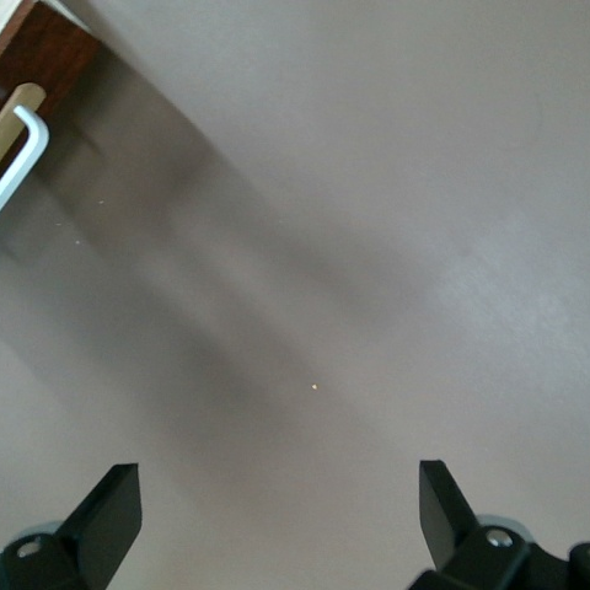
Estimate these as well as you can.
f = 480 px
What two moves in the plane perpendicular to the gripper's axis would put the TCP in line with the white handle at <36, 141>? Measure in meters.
The gripper should go 0.212 m to the left and 0.160 m up.
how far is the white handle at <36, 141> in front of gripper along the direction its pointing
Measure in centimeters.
24.4 cm from the fingertips.
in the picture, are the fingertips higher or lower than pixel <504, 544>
The fingertips are higher in the picture.
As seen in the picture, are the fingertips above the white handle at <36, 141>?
No.
